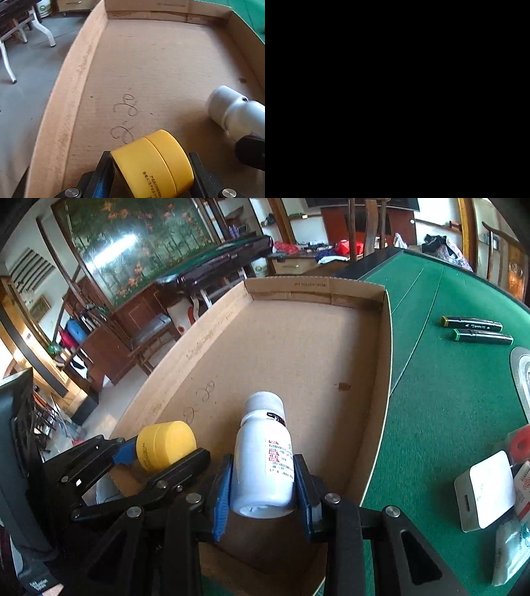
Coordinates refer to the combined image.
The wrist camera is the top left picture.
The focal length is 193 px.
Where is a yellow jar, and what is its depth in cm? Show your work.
Position in the image: (155, 170)
Endpoints: (126, 184), (184, 151)
Apparent size = sqrt((184 - 126)^2 + (184 - 151)^2) = 67 px
Physical size: about 3.3 cm
Distance from the camera = focal length * physical size / apparent size = 193 * 3.3 / 67 = 9.5 cm
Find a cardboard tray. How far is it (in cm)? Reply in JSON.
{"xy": [214, 11], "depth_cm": 26.3}
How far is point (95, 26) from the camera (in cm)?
22.4
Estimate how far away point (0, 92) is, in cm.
135.3
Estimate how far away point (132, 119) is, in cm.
16.1
